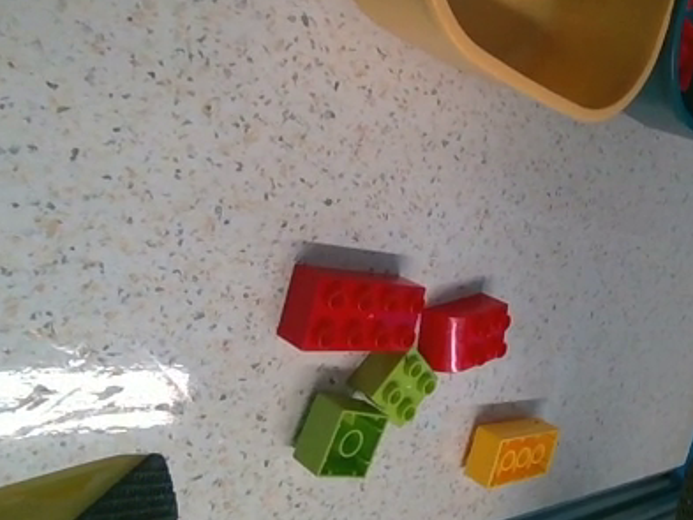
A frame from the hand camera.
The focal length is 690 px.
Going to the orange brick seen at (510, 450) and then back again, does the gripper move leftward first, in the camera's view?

no

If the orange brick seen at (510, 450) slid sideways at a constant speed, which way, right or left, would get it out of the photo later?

left

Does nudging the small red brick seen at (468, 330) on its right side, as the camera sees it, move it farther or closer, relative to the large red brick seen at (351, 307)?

closer

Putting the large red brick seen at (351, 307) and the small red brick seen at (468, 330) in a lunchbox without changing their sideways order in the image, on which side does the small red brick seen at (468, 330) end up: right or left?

right

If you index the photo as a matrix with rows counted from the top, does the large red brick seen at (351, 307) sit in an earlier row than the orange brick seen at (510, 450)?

yes

